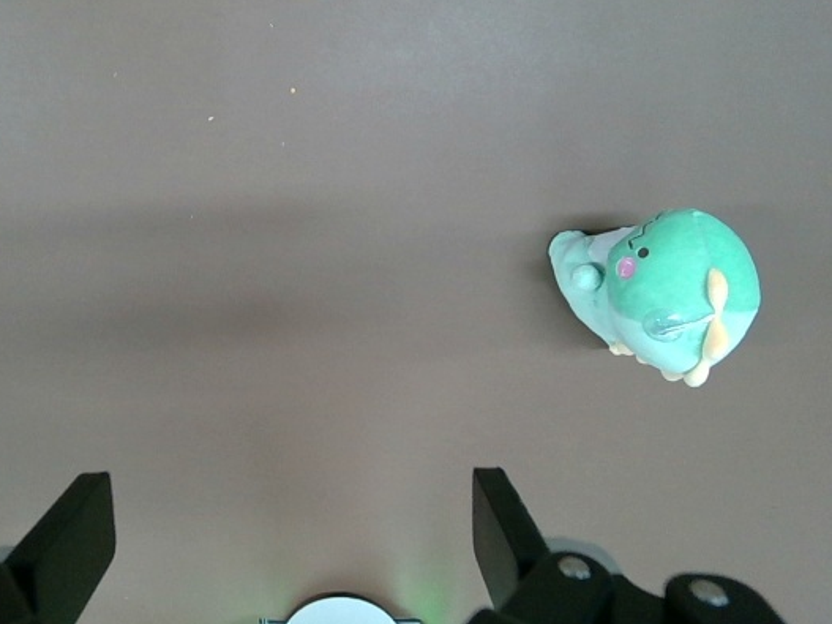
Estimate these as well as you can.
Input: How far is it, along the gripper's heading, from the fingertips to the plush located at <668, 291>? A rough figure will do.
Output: Around 0.27 m forward.
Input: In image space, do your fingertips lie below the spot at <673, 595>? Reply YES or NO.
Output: NO.
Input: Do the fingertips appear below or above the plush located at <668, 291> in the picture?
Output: The fingertips appear below the plush located at <668, 291> in the picture.
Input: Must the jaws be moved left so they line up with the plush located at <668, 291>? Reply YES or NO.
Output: NO
